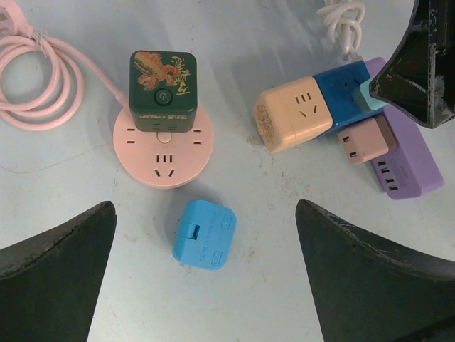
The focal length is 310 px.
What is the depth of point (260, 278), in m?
0.328
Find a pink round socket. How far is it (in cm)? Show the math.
Position in the image: (163, 158)
Opposite edges: (115, 149), (213, 147)
Apparent size = √((213 − 115)² + (149 − 147)²) = 98 px
Actual size ≈ 9.6 cm
Depth = focal length × actual size / apparent size = 310 × 9.6 / 98 = 30.4 cm
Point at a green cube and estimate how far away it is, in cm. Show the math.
Position in the image: (163, 78)
Opposite edges: (129, 90), (196, 92)
Apparent size = √((196 − 129)² + (92 − 90)²) = 67 px
Actual size ≈ 5.5 cm
Depth = focal length × actual size / apparent size = 310 × 5.5 / 67 = 25.4 cm
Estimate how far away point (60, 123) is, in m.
0.318
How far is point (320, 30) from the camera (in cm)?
38.8
